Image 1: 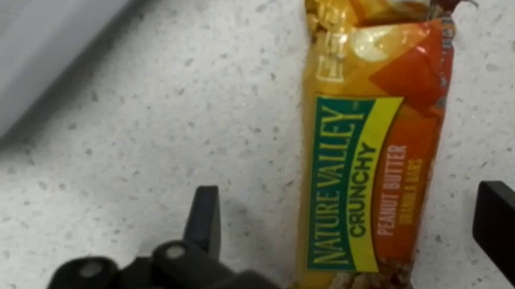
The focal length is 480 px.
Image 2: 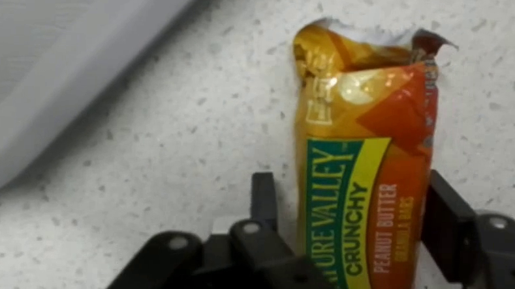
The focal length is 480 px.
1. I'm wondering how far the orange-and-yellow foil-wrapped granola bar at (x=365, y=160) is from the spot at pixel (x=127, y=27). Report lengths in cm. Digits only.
7.8
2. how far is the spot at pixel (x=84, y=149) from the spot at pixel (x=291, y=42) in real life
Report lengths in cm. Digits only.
8.1
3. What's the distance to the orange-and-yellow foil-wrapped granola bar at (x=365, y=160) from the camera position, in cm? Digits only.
14.0
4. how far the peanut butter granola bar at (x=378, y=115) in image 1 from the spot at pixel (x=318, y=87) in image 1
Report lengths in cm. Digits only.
2.0
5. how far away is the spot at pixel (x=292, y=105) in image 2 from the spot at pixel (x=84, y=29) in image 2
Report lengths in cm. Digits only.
7.1
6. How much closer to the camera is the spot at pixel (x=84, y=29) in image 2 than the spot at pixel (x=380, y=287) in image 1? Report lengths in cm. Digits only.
2.9
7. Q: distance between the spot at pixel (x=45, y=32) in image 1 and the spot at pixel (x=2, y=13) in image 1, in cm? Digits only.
2.2
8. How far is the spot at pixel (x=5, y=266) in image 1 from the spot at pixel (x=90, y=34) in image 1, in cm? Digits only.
11.3
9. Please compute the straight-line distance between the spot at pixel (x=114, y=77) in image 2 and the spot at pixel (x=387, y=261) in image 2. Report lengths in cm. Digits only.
10.2
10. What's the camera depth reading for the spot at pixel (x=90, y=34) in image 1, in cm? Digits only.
13.2
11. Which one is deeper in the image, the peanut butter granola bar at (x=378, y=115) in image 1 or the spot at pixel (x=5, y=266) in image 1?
spot at pixel (x=5, y=266) in image 1
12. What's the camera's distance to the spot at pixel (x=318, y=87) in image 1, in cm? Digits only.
13.9
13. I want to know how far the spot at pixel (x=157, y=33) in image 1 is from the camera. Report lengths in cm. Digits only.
15.1
